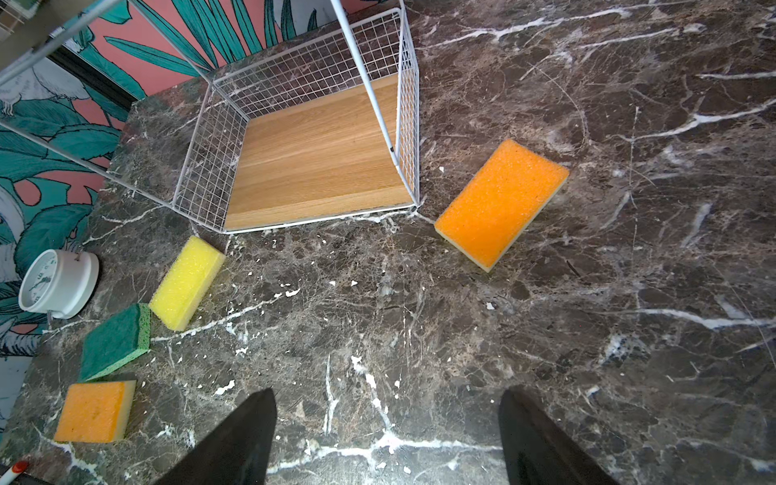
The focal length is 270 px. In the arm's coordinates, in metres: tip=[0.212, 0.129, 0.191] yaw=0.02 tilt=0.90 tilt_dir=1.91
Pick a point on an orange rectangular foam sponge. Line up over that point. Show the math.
Orange rectangular foam sponge: at (499, 201)
Going straight down, the gripper lands at: (453, 380)
Offset right in the picture: about 0.062 m
Offset up in the picture: about 0.154 m
Picture right, in the arm's axes = (cos(yaw), sin(yaw)) = (cos(0.02), sin(0.02)) = (1.000, 0.020)
Picture up, in the arm's axes = (-sin(yaw), cos(yaw)) = (-0.020, 1.000)
Move = offset right * picture right + offset up * picture up = 0.062 * (1.000, 0.020) + 0.154 * (-0.020, 1.000) = (0.059, 0.155) m
Target = tip + move = (0.212, 0.129) + (0.059, 0.155) = (0.271, 0.284) m
Distance to move = sqrt(0.059^2 + 0.155^2) = 0.166 m
Already lined up (within 0.02 m)? 0.166 >= 0.02, so no
